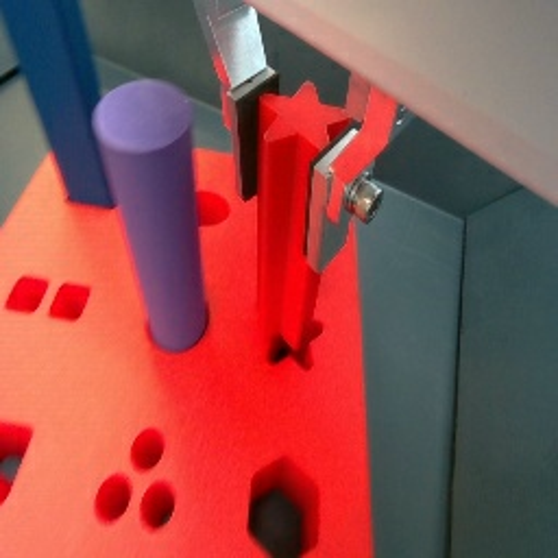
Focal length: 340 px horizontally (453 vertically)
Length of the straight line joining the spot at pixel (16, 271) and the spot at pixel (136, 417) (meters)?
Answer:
roughly 0.106 meters
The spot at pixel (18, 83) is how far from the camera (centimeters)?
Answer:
roughly 36.6 centimeters
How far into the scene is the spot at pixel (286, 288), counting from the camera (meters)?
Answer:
roughly 0.175 meters
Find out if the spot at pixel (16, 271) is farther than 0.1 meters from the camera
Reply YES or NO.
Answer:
YES
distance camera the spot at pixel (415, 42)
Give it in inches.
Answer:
roughly 2.5 inches
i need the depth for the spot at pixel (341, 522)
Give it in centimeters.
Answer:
roughly 15.6 centimeters
